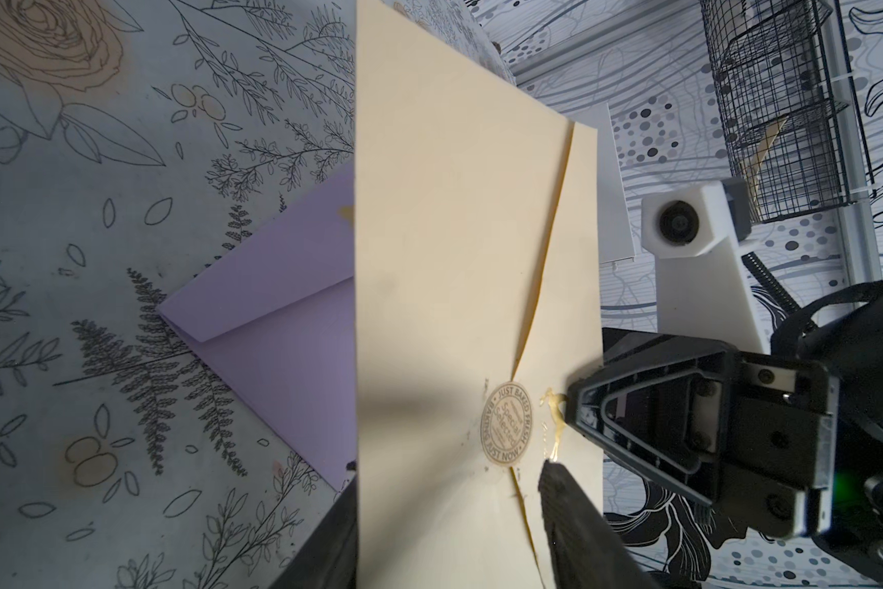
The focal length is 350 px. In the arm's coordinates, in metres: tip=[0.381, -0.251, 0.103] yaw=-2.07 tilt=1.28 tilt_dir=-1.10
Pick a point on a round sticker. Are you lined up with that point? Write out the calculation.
Round sticker: pixel (508, 436)
Going straight down, the gripper lands at: (449, 479)
Gap right in the image ≈ 0.022 m
Gap up in the image ≈ 0.011 m
Image right, in the arm's axes = (cos(yaw), sin(yaw)) = (cos(-2.07), sin(-2.07)) = (-0.479, -0.878)
Image up, in the arm's axes = (-sin(yaw), cos(yaw)) = (0.878, -0.479)
Move = gap right × image right + gap up × image up = 0.022 × (-0.479, -0.878) + 0.011 × (0.878, -0.479) = (-0.001, -0.025) m
Target = tip + move = (0.381, -0.251) + (-0.001, -0.025) = (0.380, -0.276) m
Length of the move = √((-0.001)² + (-0.025)²) = 0.025 m
Lined up (within 0.02 m)? 0.025 ≥ 0.02, so no
